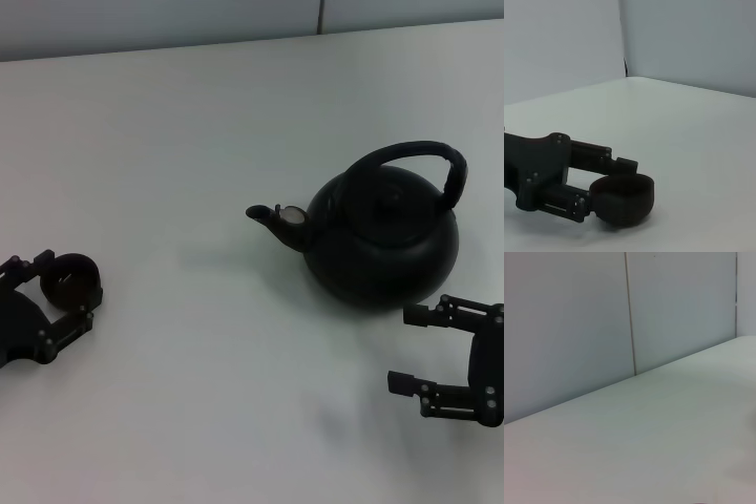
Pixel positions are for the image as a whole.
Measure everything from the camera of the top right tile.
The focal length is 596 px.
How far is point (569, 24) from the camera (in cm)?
96.9
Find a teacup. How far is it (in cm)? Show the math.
Position in the image: (623, 198)
Opposite edges: (590, 202), (654, 199)
Apparent size = √((654 − 590)² + (202 − 199)²) = 64 px
Actual size ≈ 5.0 cm
Distance from the camera = focal length × actual size / apparent size = 596 × 5.0 / 64 = 46.6 cm
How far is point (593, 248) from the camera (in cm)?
43.5
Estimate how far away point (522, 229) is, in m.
0.48
